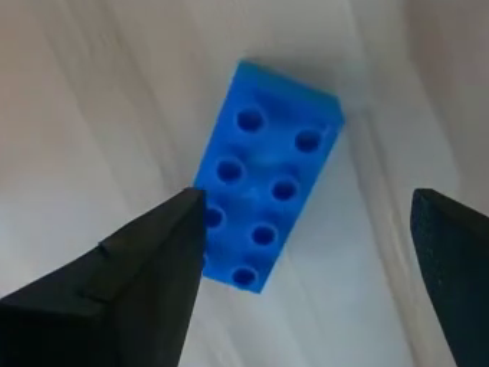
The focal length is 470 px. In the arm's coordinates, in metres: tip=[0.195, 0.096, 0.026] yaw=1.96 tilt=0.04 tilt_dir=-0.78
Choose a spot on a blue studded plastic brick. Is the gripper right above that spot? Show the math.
Blue studded plastic brick: pixel (279, 118)
Going straight down, the gripper lands at: (313, 160)
Offset right in the picture ≈ -0.010 m
Offset up in the picture ≈ 0.013 m
Picture right, in the arm's axes = (cos(yaw), sin(yaw)) = (cos(1.96), sin(1.96)) = (-0.379, 0.925)
Picture up, in the arm's axes = (-sin(yaw), cos(yaw)) = (-0.925, -0.379)
Move = offset right * picture right + offset up * picture up = -0.010 * (-0.379, 0.925) + 0.013 * (-0.925, -0.379) = (-0.008, -0.014) m
Target = tip + move = (0.195, 0.096) + (-0.008, -0.014) = (0.187, 0.082) m
Distance to move = sqrt((-0.008)^2 + (-0.014)^2) = 0.016 m
Lined up (within 0.02 m)? 0.016 < 0.02, so yes
